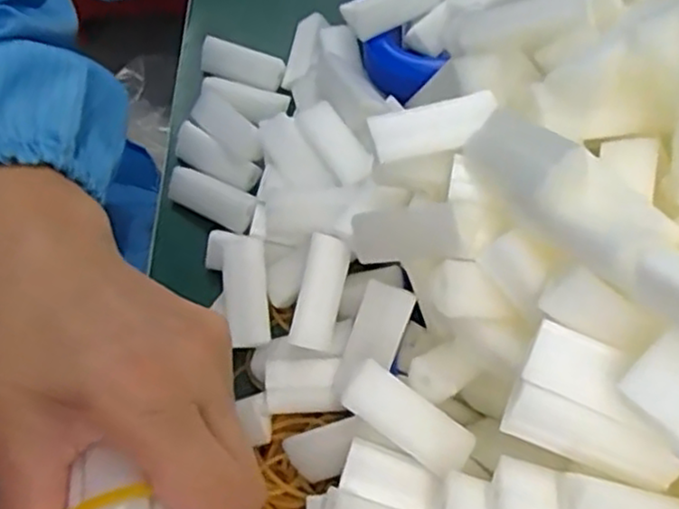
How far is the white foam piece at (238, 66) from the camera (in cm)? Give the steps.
Opposite edges: (201, 52), (283, 77)
Real span ≈ 4.7 cm
Span in the image = √((283 - 201)² + (77 - 52)²) = 86 px
Focal length ≈ 710 px
Distance from the camera = focal length · real span / span in the image = 710 · 4.7 / 86 = 38.8 cm
